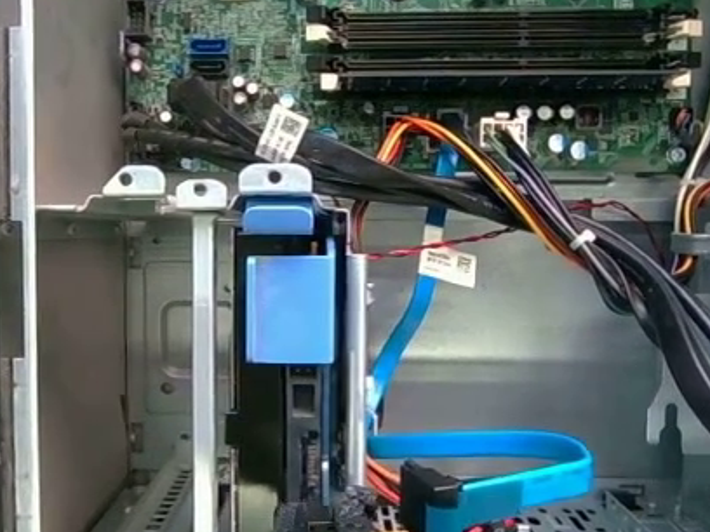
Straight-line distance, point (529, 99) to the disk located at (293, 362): nineteen centimetres.
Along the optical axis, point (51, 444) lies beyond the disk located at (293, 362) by five centimetres.
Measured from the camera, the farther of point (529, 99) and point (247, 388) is point (529, 99).
